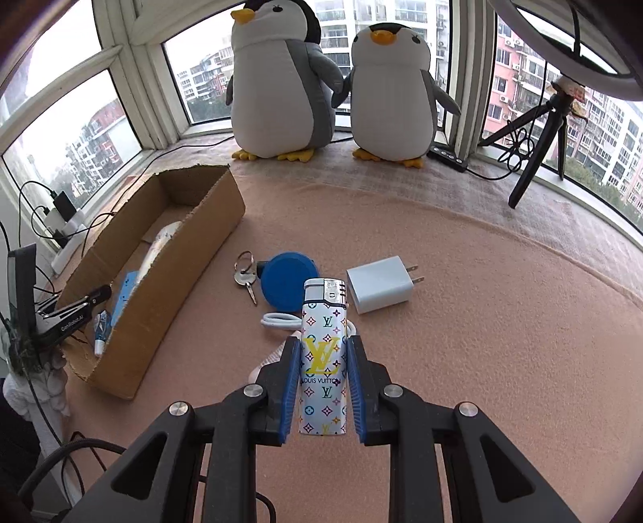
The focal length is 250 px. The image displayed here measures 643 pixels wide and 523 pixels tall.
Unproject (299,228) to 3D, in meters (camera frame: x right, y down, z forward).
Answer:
(-0.026, -0.055, 0.263)

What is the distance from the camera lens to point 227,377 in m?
0.181

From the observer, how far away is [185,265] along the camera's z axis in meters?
0.210

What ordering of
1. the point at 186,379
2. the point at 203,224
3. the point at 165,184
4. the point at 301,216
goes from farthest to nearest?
1. the point at 165,184
2. the point at 301,216
3. the point at 203,224
4. the point at 186,379

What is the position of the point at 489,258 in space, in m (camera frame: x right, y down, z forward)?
(0.174, -0.022, 0.216)

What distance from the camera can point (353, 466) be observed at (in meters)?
0.135

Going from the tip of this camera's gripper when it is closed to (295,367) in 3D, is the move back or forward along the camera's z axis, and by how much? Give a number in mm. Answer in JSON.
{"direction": "back", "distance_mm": 32}

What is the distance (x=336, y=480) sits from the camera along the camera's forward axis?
0.427ft

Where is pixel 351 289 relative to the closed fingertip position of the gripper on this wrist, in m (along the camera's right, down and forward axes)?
(0.022, -0.028, 0.074)

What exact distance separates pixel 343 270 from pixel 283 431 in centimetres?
17.3

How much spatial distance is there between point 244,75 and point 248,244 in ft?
0.867

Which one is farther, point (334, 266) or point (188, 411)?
point (334, 266)

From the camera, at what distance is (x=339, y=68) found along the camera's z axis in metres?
0.258

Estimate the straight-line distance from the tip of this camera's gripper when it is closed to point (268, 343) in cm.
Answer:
8.2

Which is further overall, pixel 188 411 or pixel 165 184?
pixel 165 184

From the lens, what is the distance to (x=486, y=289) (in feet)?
0.650

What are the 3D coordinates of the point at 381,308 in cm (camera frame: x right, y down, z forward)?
(4.9, 2.4, 20.1)

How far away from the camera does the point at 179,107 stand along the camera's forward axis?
465 millimetres

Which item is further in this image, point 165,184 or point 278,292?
point 165,184

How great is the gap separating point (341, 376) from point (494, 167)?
0.414 metres

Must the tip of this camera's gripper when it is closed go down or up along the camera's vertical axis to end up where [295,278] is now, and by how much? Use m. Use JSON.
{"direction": "up", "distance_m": 0.038}

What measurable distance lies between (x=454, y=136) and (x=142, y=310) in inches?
18.52

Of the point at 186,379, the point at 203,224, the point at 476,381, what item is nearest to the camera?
the point at 476,381

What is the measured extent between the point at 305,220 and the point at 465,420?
245 mm

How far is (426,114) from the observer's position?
0.250 metres

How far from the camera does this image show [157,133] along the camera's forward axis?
47.9 centimetres

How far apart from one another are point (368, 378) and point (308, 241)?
0.183 metres
